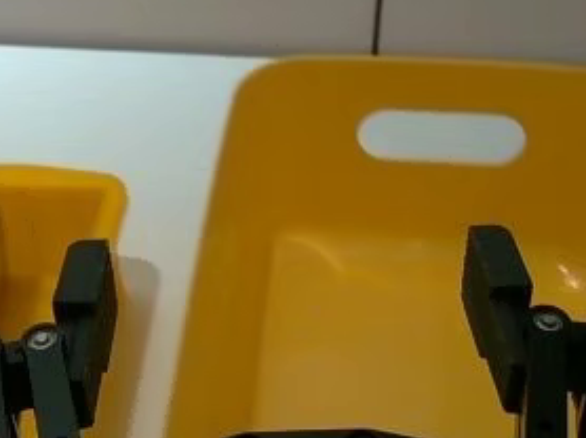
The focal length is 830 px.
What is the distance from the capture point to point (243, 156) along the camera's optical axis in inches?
14.88

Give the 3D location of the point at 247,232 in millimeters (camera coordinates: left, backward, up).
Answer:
(22, -408, -6)

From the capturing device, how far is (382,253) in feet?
1.51

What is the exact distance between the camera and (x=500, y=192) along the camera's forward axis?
0.44 m

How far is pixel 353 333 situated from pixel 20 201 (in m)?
0.18

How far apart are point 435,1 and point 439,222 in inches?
6.50

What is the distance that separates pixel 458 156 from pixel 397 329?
0.14 meters

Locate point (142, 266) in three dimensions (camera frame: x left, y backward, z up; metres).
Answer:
(0.082, -0.453, -0.025)

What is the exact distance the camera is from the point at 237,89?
35.9cm

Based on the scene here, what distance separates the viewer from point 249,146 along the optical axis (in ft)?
1.28

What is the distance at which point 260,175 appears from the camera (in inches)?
16.24

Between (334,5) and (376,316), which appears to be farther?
(334,5)

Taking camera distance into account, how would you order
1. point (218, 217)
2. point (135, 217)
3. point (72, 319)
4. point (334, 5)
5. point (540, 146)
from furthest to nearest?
point (334, 5), point (135, 217), point (540, 146), point (218, 217), point (72, 319)

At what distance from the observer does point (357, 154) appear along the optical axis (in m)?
0.42

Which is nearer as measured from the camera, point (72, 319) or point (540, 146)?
point (72, 319)

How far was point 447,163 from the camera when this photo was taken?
428 mm

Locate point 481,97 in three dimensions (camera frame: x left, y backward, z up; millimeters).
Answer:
(-89, -394, 58)

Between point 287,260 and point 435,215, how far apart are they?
83 millimetres

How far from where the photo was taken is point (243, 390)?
0.39 metres

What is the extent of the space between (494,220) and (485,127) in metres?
0.10

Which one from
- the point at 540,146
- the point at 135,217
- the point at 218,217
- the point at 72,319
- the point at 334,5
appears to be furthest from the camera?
the point at 334,5

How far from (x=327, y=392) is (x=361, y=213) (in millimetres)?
101

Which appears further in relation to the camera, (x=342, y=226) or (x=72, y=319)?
(x=342, y=226)
